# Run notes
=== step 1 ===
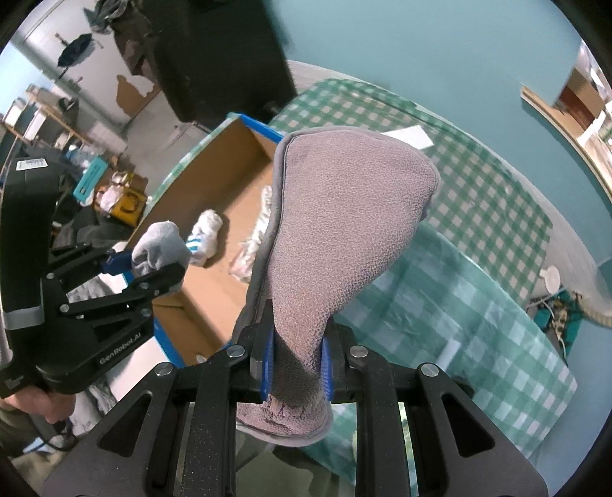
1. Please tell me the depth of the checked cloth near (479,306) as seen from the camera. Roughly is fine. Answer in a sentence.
The estimated depth of the checked cloth near (479,306) from the camera is 0.27 m.
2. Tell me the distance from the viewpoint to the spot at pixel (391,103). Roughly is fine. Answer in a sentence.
Relative to the camera, the spot at pixel (391,103) sits at a depth of 0.72 m.
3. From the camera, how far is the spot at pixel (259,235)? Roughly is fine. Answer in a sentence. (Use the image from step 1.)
Relative to the camera, the spot at pixel (259,235) sits at a depth of 0.33 m.
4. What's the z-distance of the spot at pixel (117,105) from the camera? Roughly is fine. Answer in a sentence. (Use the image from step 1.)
The range from the camera to the spot at pixel (117,105) is 1.67 m.
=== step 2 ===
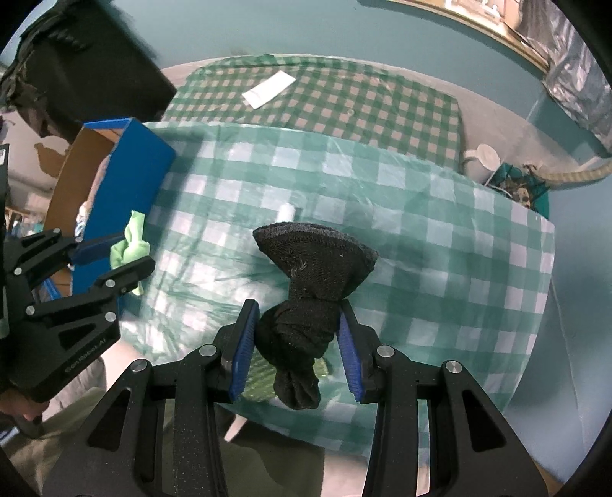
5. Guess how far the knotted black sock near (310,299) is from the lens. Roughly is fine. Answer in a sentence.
Along the camera's viewing axis, the knotted black sock near (310,299) is 0.11 m out.
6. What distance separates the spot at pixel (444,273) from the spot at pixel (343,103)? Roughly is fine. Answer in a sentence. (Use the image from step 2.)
The 3D distance between the spot at pixel (444,273) and the spot at pixel (343,103) comes to 0.66 m.
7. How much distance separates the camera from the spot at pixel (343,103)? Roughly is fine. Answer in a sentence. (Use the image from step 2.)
The depth at the spot at pixel (343,103) is 0.66 m.
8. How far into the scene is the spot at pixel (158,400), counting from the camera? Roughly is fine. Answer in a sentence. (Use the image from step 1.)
The camera is separated from the spot at pixel (158,400) by 0.05 m.
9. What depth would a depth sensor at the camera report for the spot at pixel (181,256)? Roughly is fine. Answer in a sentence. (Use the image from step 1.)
Looking through the camera, the spot at pixel (181,256) is about 0.18 m away.
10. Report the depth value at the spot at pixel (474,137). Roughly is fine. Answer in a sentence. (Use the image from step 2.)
The spot at pixel (474,137) is at a depth of 0.69 m.
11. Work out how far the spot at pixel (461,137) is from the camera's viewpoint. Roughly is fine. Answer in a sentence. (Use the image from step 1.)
Seen from the camera, the spot at pixel (461,137) lies at a depth of 0.63 m.
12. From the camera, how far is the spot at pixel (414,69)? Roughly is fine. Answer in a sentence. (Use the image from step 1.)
From where the picture was taken, the spot at pixel (414,69) is about 0.55 m away.
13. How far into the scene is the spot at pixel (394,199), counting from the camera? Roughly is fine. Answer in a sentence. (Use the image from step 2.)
The z-distance from the camera to the spot at pixel (394,199) is 0.26 m.
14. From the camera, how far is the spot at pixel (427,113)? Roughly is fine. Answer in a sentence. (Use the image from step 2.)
The range from the camera to the spot at pixel (427,113) is 0.60 m.
